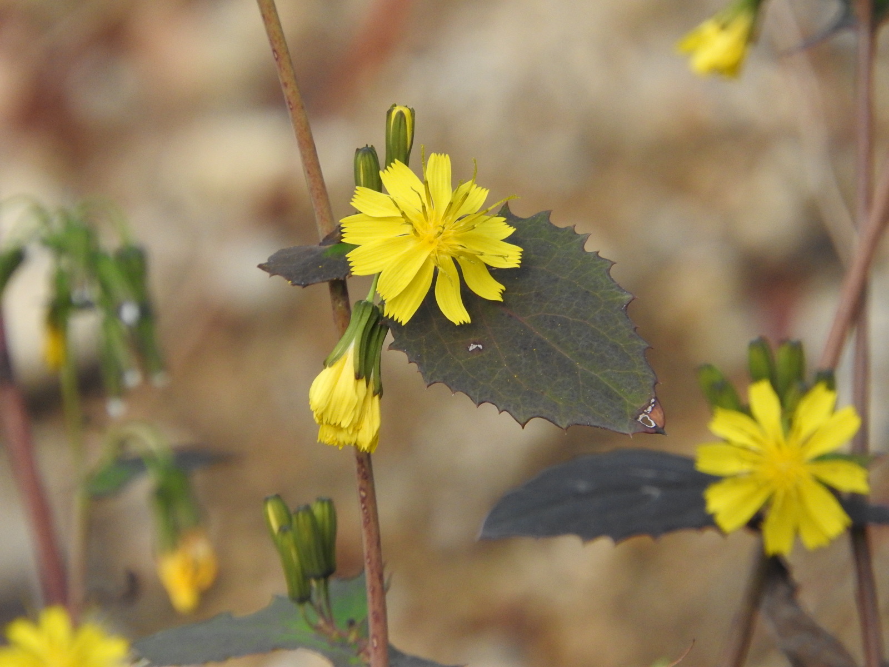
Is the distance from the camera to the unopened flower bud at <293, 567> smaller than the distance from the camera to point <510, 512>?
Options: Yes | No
Yes

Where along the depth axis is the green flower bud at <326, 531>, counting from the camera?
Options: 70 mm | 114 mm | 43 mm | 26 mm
114 mm

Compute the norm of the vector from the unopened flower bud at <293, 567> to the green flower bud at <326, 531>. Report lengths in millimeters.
5 mm

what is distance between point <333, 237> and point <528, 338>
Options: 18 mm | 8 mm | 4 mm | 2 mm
18 mm

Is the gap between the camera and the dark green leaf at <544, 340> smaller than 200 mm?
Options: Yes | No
Yes

